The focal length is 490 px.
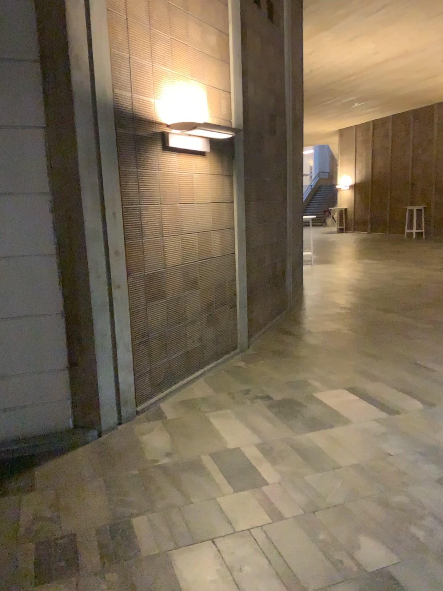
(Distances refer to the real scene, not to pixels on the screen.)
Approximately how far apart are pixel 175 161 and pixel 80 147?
0.99 m

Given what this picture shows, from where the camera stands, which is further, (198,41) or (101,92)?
(198,41)

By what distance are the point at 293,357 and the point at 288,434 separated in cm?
161

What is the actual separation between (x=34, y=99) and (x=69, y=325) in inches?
57.8

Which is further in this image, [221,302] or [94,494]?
[221,302]

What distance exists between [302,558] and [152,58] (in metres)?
3.34

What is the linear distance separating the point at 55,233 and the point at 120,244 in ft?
1.48

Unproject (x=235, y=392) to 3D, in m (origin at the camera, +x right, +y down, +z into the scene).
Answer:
(0.12, 0.86, 4.06)

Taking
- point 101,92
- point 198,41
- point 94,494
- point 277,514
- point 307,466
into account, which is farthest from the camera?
point 198,41

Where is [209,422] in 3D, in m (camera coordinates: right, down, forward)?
(-0.08, 0.96, 3.52)

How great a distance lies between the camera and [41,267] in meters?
3.24

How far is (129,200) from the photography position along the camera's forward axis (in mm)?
3506

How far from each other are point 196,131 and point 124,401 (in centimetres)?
228

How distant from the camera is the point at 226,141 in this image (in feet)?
15.2

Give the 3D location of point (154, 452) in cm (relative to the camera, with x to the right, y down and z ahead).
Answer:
(-42, 104, 310)

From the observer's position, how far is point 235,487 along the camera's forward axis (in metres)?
2.70

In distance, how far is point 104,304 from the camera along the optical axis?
3.33 meters

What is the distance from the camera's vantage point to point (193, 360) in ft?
14.5

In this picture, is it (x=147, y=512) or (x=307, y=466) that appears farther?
(x=307, y=466)

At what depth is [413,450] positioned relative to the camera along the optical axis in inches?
120

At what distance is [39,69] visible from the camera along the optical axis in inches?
120

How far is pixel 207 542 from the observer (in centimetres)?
226

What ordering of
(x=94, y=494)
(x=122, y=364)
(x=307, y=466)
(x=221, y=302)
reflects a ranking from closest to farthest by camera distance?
(x=94, y=494)
(x=307, y=466)
(x=122, y=364)
(x=221, y=302)
